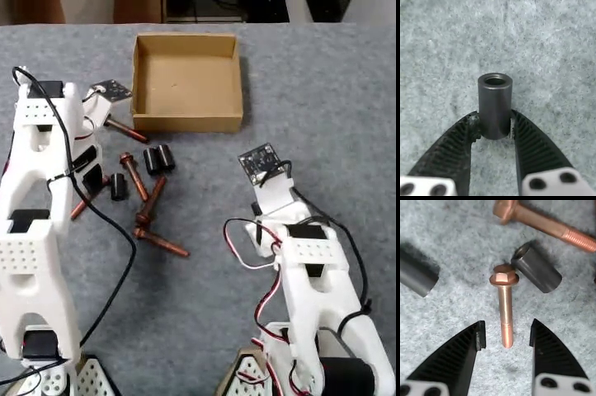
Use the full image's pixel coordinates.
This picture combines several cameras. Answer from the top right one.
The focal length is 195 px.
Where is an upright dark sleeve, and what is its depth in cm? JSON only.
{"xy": [495, 103], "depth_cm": 10.8}
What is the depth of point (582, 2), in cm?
14.0
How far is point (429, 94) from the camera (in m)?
0.126
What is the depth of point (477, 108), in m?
0.132
